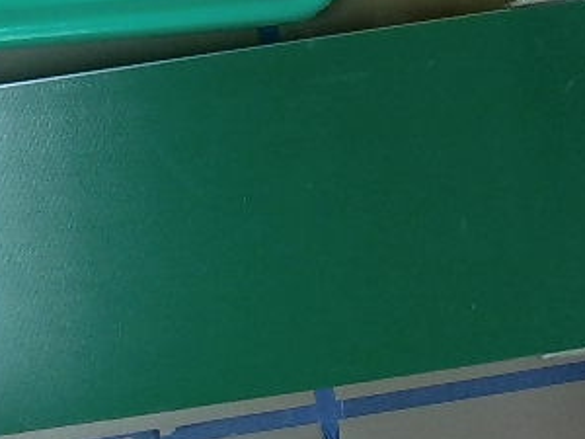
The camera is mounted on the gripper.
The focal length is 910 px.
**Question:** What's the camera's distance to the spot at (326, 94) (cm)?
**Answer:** approx. 38.5 centimetres

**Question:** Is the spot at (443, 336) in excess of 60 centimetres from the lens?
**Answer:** no

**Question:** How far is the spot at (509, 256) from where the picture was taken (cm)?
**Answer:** approx. 39.4 centimetres

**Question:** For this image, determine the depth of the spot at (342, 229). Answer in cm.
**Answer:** approx. 39.1 centimetres

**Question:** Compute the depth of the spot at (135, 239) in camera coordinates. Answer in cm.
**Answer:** approx. 39.0 centimetres

